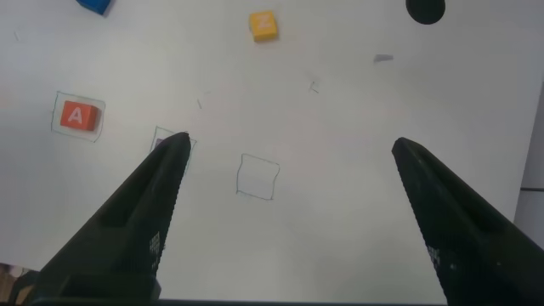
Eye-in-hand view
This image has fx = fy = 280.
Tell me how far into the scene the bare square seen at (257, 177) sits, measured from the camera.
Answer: approx. 348 millimeters
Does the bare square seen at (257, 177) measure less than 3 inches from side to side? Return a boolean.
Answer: true
